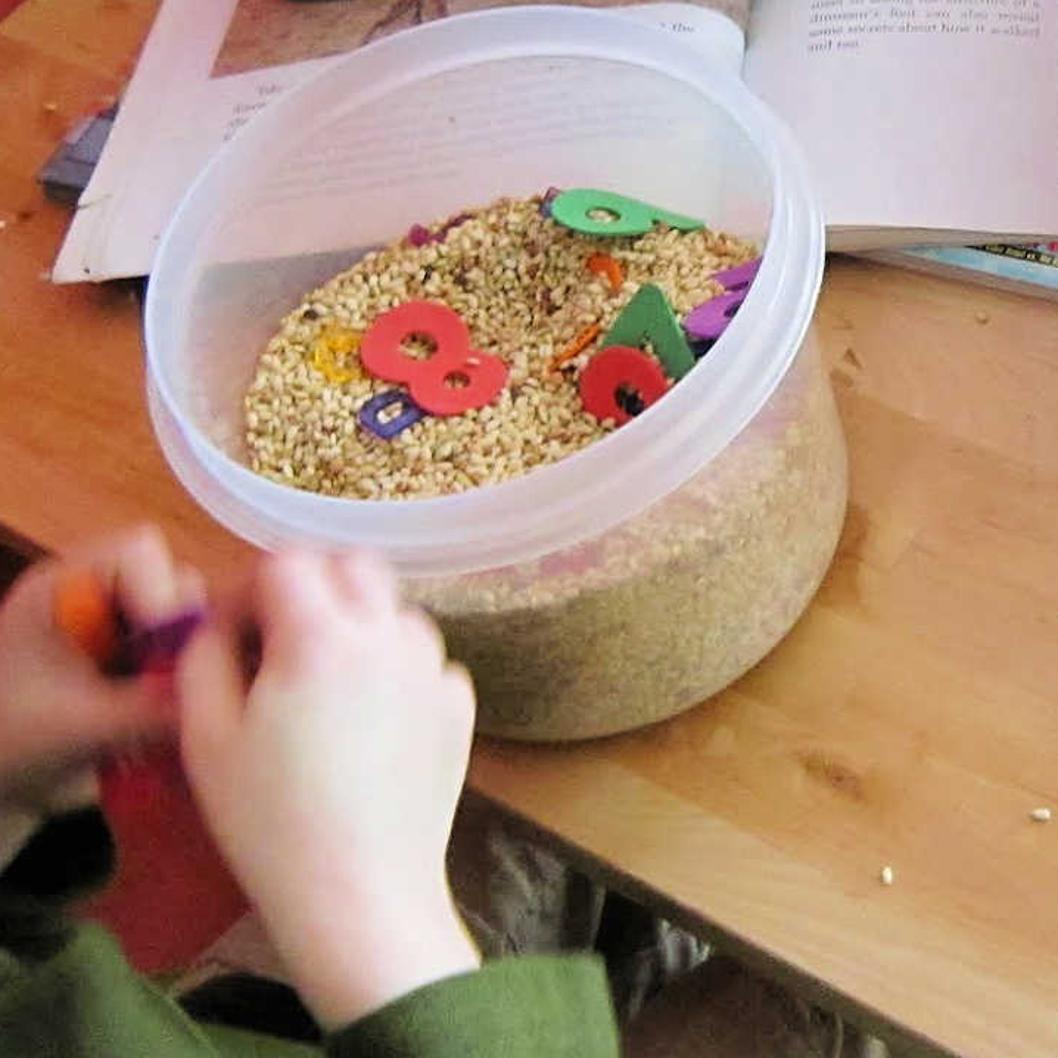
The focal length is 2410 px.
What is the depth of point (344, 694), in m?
0.62
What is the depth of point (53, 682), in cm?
65.3
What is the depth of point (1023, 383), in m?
0.80
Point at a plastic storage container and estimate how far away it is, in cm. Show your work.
Location: (606, 516)
Opposite edges: (324, 69), (744, 669)
Size in pixels = sqrt((744 - 324)^2 + (669 - 69)^2) = 732 px
Physical size: about 22.0 cm
Depth = focal length * physical size / size in pixels = 2410 * 22.0 / 732 = 72.4 cm
